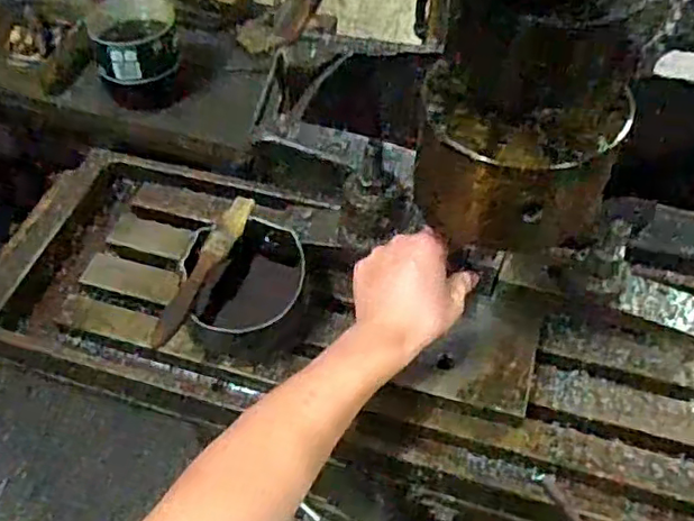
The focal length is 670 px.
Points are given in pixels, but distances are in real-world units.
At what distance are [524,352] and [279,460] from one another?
0.238 m

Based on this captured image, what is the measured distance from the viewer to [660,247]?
0.600 m

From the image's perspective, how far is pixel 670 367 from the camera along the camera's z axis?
0.532 m

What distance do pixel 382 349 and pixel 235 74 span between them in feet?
4.229

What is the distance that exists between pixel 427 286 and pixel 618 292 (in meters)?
0.158

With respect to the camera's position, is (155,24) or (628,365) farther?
(155,24)

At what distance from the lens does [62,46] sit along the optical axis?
1.599 metres

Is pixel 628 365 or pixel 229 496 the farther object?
pixel 628 365

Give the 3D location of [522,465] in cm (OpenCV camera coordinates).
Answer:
(12.9, 15.5, 49.2)

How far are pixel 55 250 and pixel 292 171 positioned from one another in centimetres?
25.7

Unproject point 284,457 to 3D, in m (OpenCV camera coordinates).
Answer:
(-0.036, 0.112, 0.363)

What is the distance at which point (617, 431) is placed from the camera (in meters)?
0.500

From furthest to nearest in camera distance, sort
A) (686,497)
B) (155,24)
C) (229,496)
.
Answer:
(155,24) > (686,497) > (229,496)

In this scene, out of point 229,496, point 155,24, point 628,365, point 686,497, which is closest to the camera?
point 229,496

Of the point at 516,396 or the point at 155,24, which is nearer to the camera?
the point at 516,396

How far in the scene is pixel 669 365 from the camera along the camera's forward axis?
1.748 ft

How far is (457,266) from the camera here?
0.529 meters

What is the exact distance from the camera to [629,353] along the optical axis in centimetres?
53.8

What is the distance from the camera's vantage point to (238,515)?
12.75 inches

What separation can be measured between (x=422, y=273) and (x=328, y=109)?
360mm

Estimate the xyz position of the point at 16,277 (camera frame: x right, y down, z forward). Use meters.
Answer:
(-0.307, 0.019, 0.601)

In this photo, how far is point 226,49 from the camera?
1564 millimetres

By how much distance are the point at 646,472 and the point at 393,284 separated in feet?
0.735
